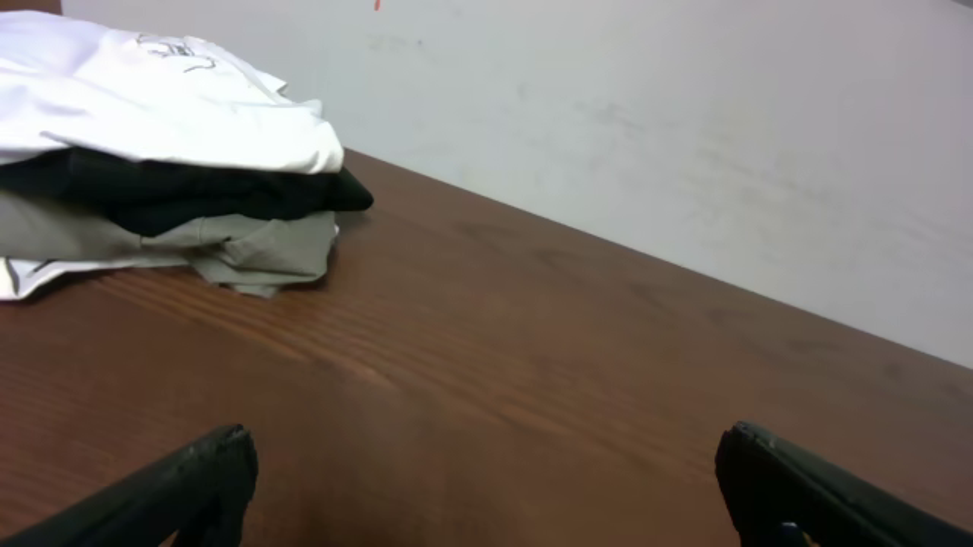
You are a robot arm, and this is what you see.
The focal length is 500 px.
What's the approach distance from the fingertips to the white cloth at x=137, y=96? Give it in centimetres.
About 24.8 centimetres along the axis.
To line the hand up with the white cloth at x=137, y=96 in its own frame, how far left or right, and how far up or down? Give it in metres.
It's 0.218 metres to the left and 0.038 metres up.
